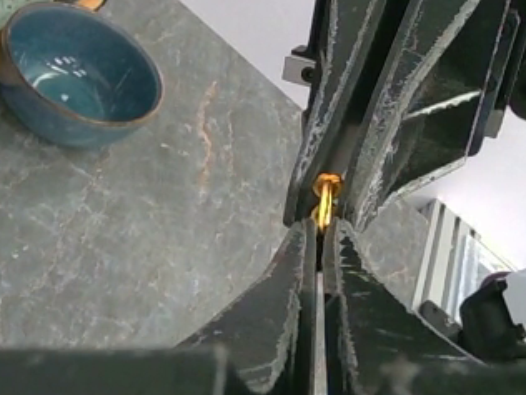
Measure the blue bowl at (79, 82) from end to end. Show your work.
Real size ≈ 13.7 cm
Opposite edges: (13, 16), (130, 132)
Size in pixels = √((130 - 13)² + (132 - 16)²) = 165 px
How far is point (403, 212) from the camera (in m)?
0.86
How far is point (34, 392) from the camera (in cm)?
3.2
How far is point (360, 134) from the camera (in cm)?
16.2
